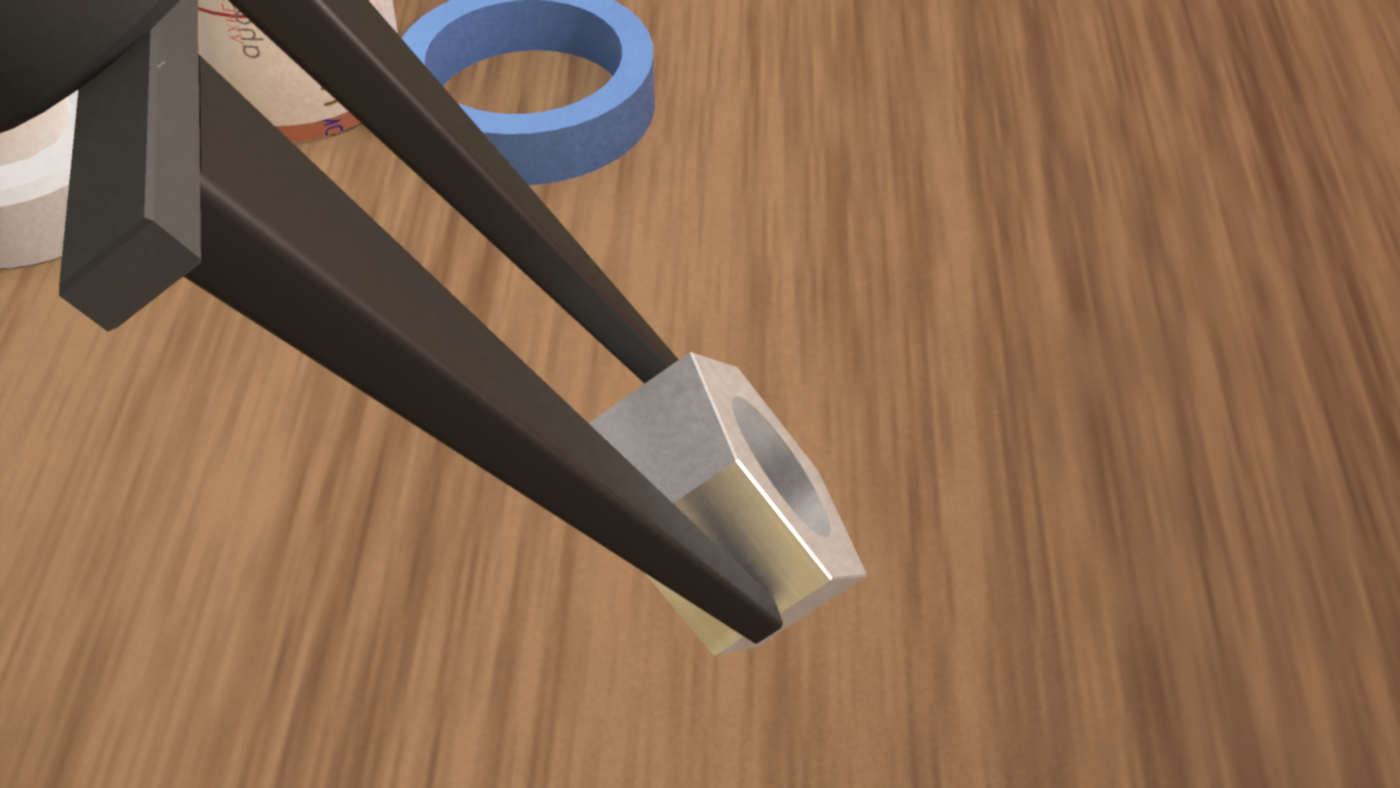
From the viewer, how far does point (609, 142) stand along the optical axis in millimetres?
632

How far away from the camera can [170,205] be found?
0.136 metres

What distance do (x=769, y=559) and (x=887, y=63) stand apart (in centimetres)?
48.2

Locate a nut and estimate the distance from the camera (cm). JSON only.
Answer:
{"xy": [734, 490], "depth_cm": 22.8}

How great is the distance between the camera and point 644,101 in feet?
2.106

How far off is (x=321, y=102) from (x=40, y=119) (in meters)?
0.100

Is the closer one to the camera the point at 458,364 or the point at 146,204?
the point at 146,204

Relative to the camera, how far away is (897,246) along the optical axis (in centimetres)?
60.4

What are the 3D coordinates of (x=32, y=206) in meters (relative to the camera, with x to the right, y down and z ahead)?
(-0.230, -0.065, 0.580)

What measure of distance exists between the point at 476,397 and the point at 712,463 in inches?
2.33

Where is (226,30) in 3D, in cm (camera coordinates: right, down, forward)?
(-17.1, -13.1, 60.7)

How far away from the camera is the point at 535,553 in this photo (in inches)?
19.99

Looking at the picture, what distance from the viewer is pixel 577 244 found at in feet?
0.828

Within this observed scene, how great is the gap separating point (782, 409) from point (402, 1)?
28.6cm

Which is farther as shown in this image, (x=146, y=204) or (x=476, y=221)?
(x=476, y=221)

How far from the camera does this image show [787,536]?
0.231 meters

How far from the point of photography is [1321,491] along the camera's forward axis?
1.712 feet

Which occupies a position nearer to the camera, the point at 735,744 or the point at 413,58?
the point at 413,58
